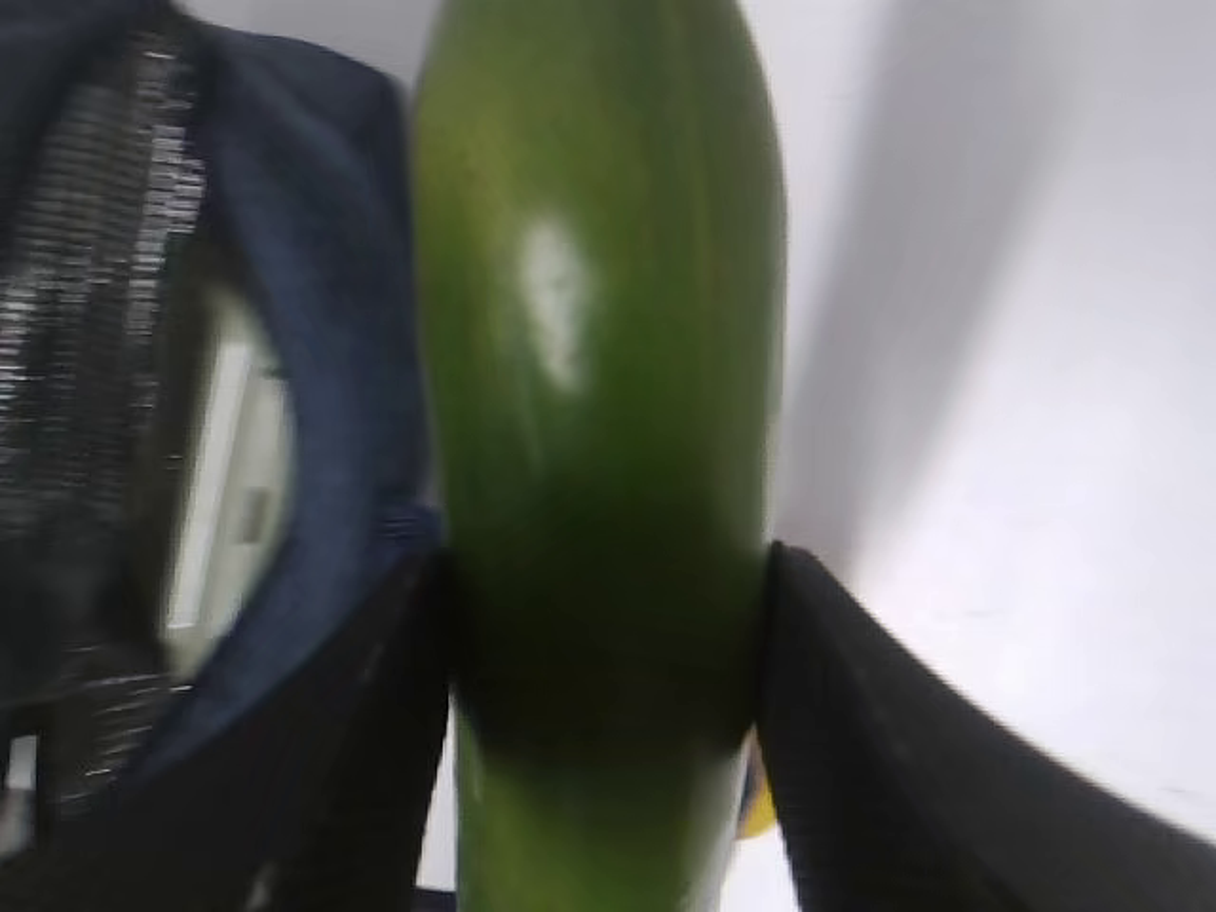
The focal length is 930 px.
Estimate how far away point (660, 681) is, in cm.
10.6
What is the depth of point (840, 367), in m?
0.28
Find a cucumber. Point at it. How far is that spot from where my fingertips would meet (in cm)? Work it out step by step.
Where the fingertips would meet: at (603, 617), depth ≈ 12.1 cm
Cucumber: at (601, 198), depth ≈ 8.8 cm
Forward = object depth − fingertip depth = 8.8 − 12.1 = -3.3 cm
Right of the fingertips ≈ 0.0 cm
Down from the fingertips ≈ -4.7 cm
Total distance = √(forward² + right² + down²) = √((-3.3)² + 0.0² + (-4.7)²) = 5.7 cm
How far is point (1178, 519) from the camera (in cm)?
24.2
